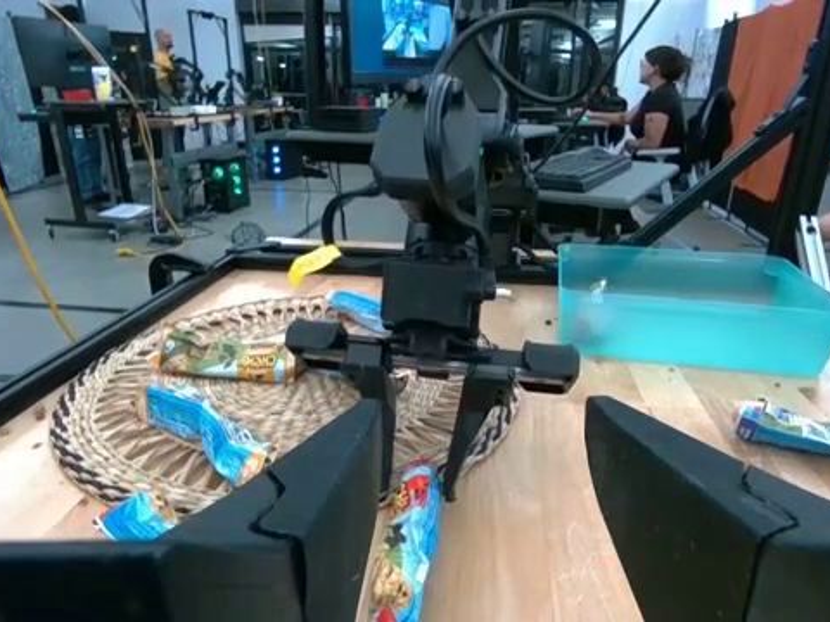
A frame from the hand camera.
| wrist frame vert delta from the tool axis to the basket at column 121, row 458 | 162 millimeters down |
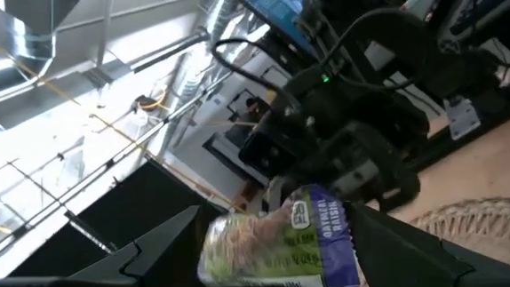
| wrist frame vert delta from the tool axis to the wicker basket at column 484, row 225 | 157 millimeters down |
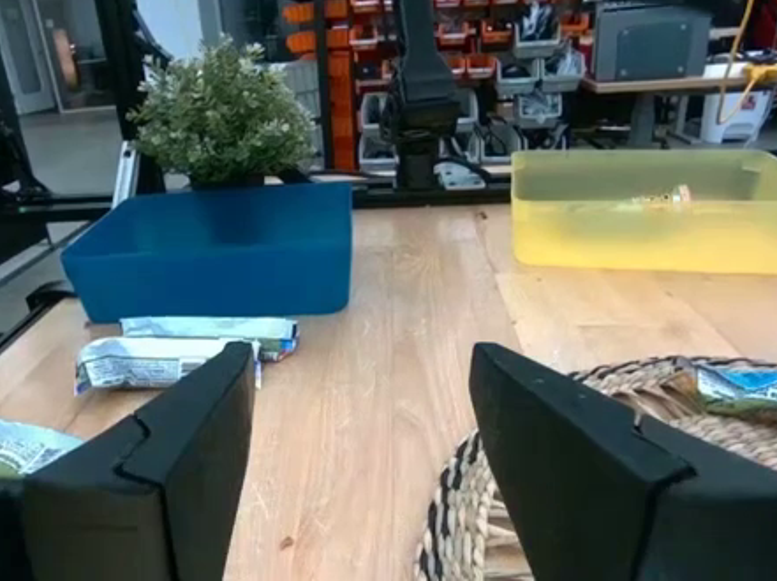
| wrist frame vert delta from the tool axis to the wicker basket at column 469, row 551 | 149 millimeters down |
